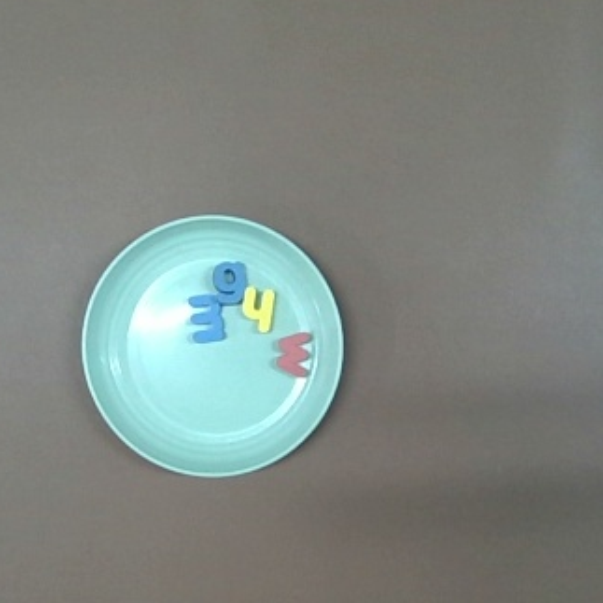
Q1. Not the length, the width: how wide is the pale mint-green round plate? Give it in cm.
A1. 19.9 cm

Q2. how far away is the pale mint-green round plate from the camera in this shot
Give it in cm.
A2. 57.7 cm

